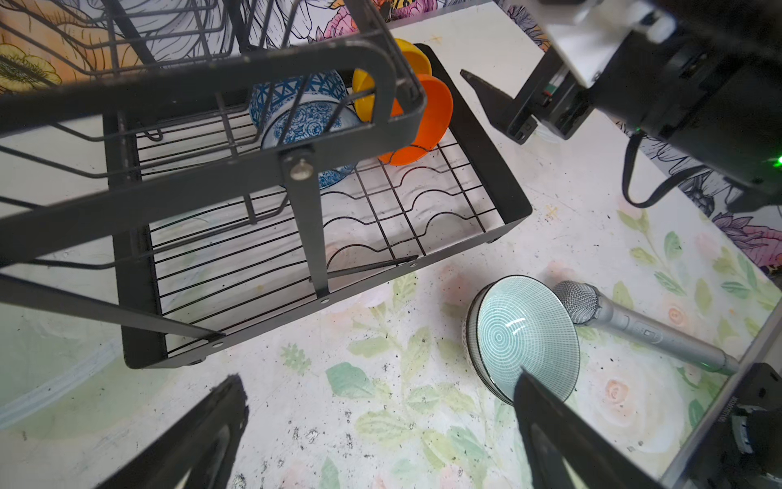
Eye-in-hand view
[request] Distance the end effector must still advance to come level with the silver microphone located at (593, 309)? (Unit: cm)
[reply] Approx. 18.0 cm.
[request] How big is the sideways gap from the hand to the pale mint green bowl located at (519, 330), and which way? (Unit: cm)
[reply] Right 15.7 cm.
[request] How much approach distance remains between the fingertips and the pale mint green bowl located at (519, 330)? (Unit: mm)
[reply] Approx. 165 mm.
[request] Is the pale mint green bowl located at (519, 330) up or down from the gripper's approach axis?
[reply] Down.
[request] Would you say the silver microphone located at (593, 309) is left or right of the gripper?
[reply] Right.
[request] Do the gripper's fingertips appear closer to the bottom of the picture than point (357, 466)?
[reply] No.
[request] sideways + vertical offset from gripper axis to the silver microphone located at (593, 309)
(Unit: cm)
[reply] Right 24.5 cm, down 12.3 cm.
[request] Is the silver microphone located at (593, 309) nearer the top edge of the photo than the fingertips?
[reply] Yes.
